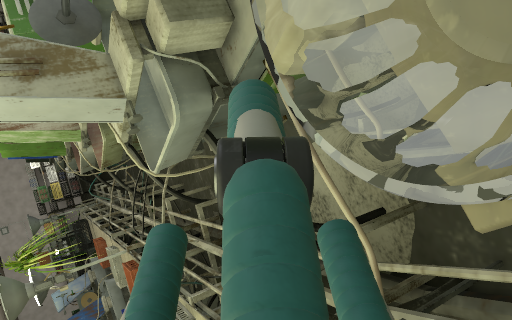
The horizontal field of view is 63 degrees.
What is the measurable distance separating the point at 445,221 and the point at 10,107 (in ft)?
5.240

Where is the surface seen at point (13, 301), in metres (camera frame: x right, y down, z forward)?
(-1.712, 0.999, 2.978)

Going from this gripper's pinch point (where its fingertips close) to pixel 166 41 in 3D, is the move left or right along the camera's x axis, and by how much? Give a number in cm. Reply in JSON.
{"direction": "left", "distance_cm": 25.5}

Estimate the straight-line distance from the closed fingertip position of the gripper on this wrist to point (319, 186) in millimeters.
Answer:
2248

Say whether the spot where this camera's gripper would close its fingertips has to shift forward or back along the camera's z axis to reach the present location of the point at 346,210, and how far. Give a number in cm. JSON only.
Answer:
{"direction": "forward", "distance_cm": 88.9}

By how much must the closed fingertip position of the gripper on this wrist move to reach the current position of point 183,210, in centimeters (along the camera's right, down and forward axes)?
(-77.2, 52.1, 436.4)

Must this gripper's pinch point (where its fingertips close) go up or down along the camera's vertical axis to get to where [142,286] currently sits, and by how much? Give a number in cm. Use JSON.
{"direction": "down", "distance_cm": 1.9}

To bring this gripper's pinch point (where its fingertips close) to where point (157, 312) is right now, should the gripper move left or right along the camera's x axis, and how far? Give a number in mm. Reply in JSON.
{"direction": "left", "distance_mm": 26}

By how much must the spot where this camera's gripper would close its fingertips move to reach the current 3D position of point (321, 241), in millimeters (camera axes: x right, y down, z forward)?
(23, 10, 12)

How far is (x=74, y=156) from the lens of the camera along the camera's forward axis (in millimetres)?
4316

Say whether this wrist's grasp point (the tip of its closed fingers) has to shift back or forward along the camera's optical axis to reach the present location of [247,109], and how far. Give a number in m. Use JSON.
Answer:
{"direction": "back", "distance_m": 0.031}

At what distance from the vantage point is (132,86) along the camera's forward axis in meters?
1.334

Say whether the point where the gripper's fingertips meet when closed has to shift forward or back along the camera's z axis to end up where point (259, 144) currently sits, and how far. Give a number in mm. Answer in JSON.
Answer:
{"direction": "back", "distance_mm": 59}

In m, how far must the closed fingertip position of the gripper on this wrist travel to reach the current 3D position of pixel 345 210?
0.921

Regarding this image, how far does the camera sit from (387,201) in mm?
1915

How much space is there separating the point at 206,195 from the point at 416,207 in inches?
100.14

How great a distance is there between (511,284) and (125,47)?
4.972 feet

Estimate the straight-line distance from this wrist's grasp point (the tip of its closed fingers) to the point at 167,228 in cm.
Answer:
3.1

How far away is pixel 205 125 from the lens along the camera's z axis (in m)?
1.499

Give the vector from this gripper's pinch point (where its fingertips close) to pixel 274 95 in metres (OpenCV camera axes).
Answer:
(0.006, -0.035, -0.016)
